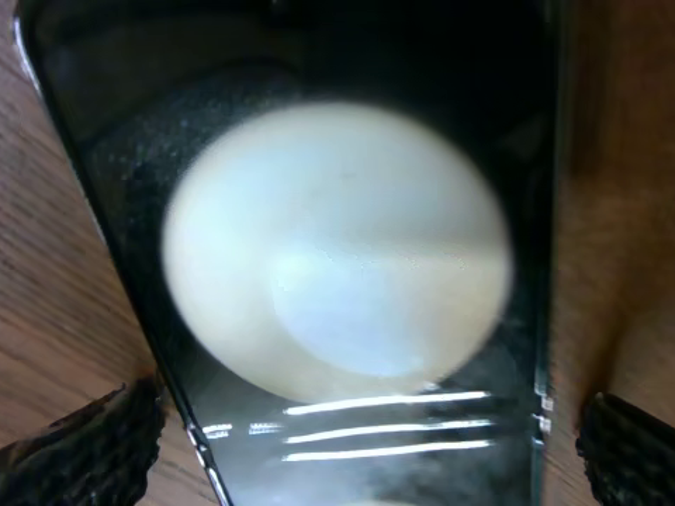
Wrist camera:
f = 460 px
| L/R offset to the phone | 3 centimeters left |
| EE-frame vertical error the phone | 7 centimeters up |
